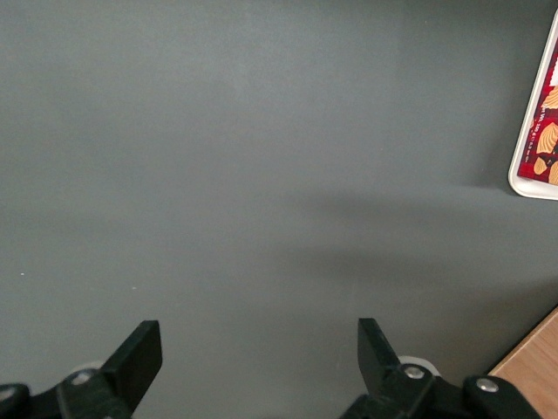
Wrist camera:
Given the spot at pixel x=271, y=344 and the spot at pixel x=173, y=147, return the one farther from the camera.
spot at pixel x=271, y=344
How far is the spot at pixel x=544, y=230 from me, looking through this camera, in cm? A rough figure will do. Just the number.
51
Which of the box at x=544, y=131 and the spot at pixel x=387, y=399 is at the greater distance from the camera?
box at x=544, y=131
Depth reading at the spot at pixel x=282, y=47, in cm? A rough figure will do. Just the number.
47
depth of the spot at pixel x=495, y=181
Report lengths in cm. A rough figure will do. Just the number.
49
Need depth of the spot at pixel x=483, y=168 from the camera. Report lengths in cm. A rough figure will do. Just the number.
49
